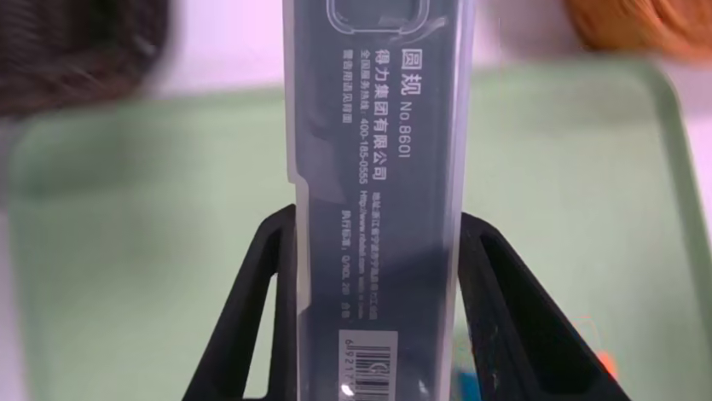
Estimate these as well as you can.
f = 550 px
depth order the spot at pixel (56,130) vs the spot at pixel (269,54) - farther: spot at pixel (269,54)
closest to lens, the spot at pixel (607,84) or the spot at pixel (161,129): spot at pixel (161,129)
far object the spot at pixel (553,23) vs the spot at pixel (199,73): spot at pixel (553,23)
